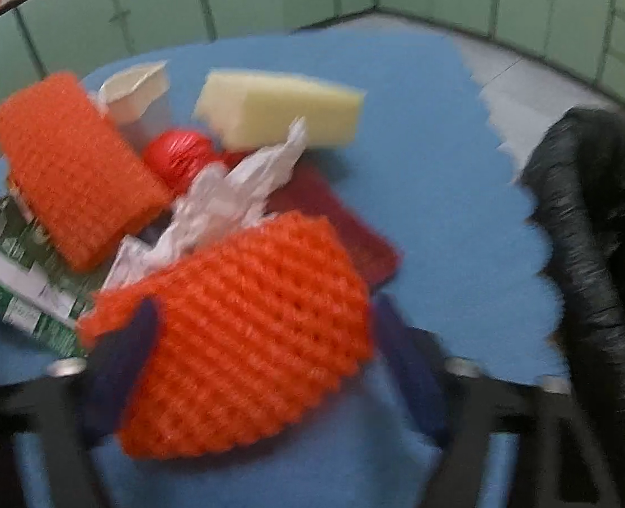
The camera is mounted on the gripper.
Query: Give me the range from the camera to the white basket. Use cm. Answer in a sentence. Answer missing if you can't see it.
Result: missing
Query: Estimate depth: the spot at (270, 408). Use cm. Tell me briefly.
Result: 10.0 cm, roughly.
Query: Point to the paper cup, then give the depth in cm. Answer missing if you can't see it.
Result: (137, 93), 16.2 cm
Query: Is the spot at (409, 365) nearer to the point the photo was taken from than the spot at (497, 161)? Reply YES or NO.
Result: YES
